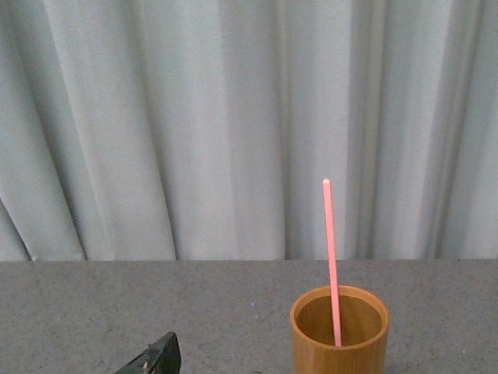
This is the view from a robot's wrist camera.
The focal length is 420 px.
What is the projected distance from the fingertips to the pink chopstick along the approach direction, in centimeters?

around 27.7 cm

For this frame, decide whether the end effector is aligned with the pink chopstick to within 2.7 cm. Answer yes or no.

no

